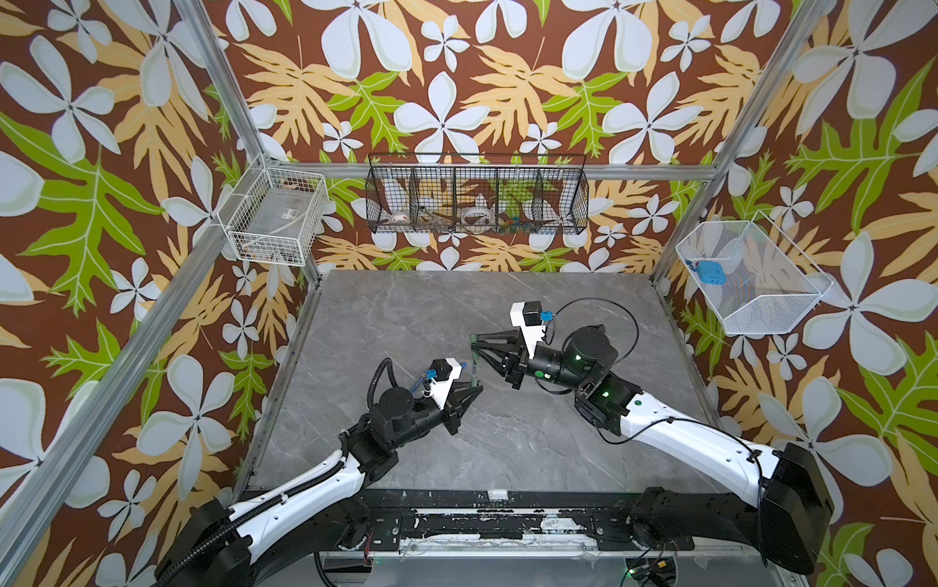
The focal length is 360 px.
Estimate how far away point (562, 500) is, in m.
0.812
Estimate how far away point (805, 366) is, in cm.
70.3
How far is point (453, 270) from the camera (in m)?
1.258
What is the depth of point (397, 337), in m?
1.082
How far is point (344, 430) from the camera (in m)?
0.637
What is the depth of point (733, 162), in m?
0.914
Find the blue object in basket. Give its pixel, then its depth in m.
(710, 271), 0.873 m
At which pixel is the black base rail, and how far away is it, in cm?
(404, 520), 77.0 cm
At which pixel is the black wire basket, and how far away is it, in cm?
(415, 194), 99.1 cm
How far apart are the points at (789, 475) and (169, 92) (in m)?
1.160
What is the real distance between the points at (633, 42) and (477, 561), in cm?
111.1
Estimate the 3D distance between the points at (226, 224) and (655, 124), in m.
1.017
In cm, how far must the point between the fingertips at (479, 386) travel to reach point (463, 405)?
5.1
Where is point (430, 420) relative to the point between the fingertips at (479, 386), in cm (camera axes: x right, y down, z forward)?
-9.2, 4.7, -7.9
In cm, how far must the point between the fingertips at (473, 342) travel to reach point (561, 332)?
15.9
